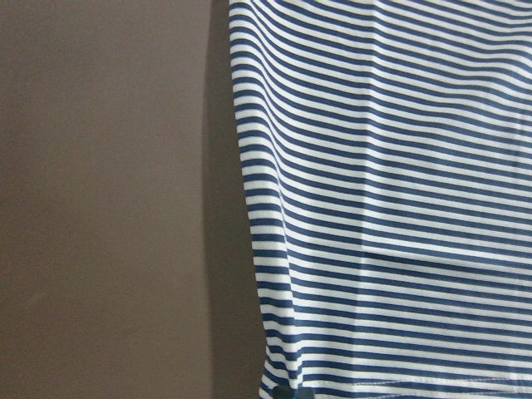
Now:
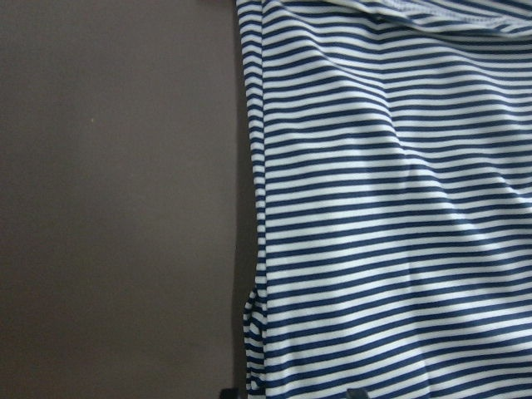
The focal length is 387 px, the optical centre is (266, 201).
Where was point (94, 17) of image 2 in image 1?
out of view
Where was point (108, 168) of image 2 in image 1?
out of view
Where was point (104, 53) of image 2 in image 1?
out of view
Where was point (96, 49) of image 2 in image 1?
out of view
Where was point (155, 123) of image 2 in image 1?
out of view
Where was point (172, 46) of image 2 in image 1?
out of view
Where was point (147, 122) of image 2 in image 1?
out of view
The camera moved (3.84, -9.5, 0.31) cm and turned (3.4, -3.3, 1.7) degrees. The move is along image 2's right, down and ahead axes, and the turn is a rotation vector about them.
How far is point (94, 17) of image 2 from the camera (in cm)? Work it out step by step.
In image 1: out of view, so can't triangulate
Estimated depth ≈ 21.3 cm
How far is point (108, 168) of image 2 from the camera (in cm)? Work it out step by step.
In image 1: out of view, so can't triangulate
Estimated depth ≈ 20.3 cm
